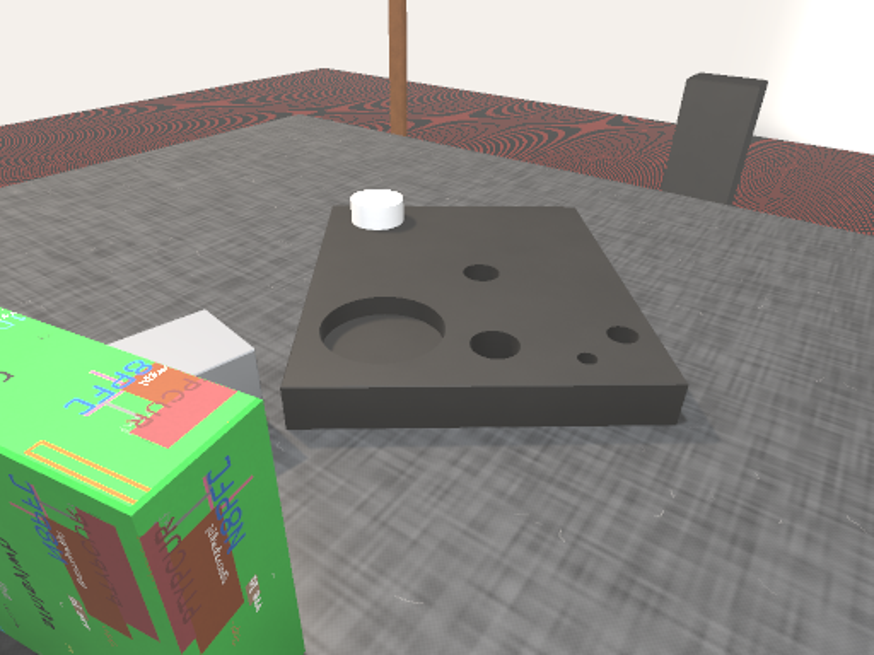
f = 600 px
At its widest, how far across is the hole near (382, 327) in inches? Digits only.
2
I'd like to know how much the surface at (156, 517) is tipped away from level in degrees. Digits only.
90
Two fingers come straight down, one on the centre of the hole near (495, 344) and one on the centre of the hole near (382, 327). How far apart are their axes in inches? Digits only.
2
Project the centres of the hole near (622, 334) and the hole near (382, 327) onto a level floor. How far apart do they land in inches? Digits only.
4
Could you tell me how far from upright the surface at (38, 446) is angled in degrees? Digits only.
90
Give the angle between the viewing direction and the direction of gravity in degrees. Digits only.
58
